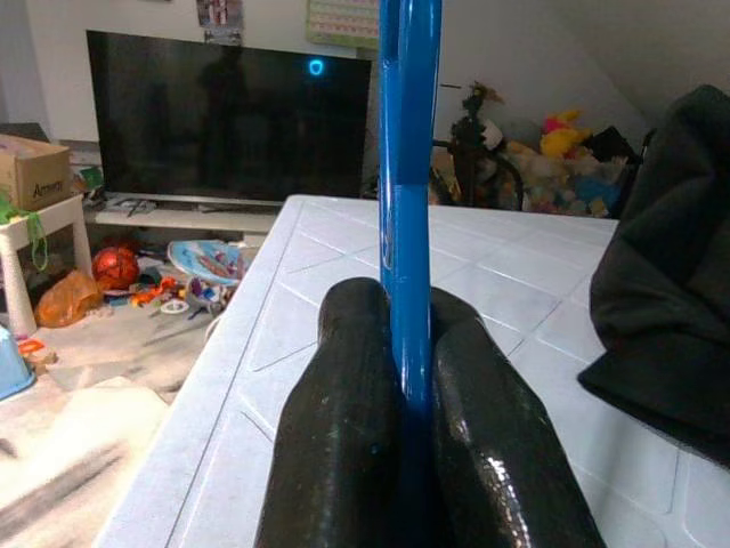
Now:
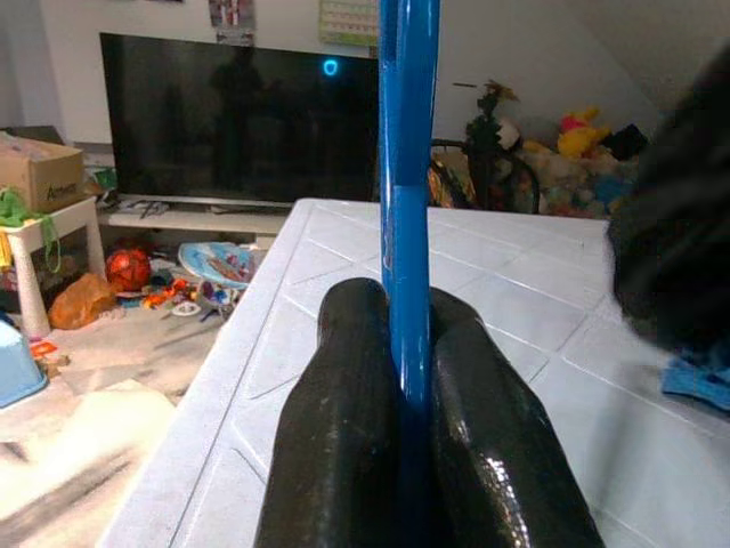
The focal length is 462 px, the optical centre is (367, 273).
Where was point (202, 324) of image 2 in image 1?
[190, 322]
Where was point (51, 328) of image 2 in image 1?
[38, 326]
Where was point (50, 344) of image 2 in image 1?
[37, 342]
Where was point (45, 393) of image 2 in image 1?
[32, 390]
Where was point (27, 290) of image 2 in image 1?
[14, 288]
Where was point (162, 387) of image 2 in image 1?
[151, 383]
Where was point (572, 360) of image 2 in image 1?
[546, 339]
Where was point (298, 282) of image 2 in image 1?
[293, 271]
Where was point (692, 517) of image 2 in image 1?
[643, 465]
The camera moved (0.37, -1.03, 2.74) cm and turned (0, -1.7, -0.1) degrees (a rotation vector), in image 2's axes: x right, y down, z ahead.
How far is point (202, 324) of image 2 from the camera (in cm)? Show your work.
Same point in image 1: (190, 322)
Lens distortion: small
Corrected for the turn = (190, 322) rotated by (0, 1.7, 0.1) degrees = (205, 321)
Parallax in x = 205 − 202 = 3 px, too small to triangulate
Depth by eye ≈ 169.1 cm
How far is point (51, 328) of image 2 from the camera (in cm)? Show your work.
Same point in image 1: (38, 326)
Lens distortion: small
Corrected for the turn = (38, 326) rotated by (0, 1.7, 0.1) degrees = (58, 324)
Parallax in x = 58 − 51 = 7 px, too small to triangulate
Depth by eye ≈ 161.1 cm
